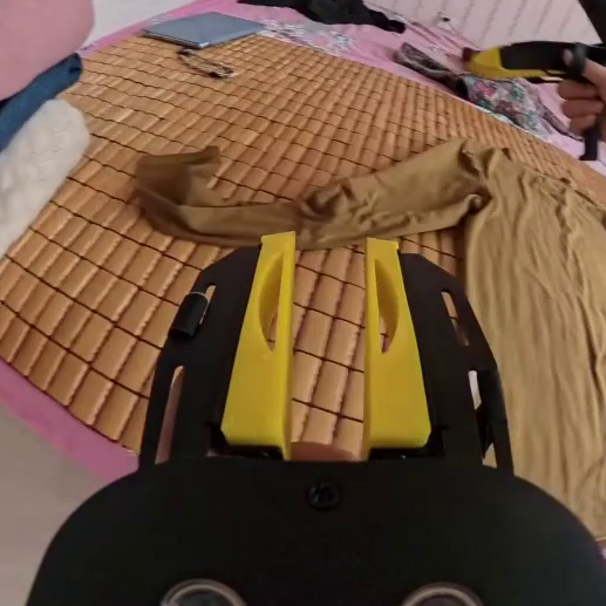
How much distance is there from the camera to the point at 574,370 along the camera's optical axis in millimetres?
293

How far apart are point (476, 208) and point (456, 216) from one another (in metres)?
0.046

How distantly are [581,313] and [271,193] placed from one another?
0.425m

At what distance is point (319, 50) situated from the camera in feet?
2.139

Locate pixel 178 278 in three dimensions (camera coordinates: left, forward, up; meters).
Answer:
(0.112, 0.288, 0.019)

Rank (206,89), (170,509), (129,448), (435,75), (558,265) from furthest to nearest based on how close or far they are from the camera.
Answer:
1. (435,75)
2. (206,89)
3. (558,265)
4. (129,448)
5. (170,509)

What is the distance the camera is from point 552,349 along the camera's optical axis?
0.996ft

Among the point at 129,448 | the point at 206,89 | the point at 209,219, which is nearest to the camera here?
the point at 129,448

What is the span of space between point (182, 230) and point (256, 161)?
144 mm

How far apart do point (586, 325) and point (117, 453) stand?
1.669 ft

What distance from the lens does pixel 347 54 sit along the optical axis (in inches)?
26.82

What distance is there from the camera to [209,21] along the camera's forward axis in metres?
0.621

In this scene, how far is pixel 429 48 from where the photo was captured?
90.5 cm

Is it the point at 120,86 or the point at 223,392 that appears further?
the point at 120,86

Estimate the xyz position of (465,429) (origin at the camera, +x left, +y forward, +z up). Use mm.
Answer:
(-34, 65, -29)

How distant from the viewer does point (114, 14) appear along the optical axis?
1.639ft

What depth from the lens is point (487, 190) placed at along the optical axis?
40.8 cm

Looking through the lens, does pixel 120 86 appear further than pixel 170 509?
Yes

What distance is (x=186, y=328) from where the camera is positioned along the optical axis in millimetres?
85

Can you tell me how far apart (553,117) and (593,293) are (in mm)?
800

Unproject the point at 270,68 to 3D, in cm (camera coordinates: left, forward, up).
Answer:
(7.6, 54.4, 45.6)

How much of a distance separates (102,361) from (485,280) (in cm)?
38.2

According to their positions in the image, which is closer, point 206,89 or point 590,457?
point 590,457
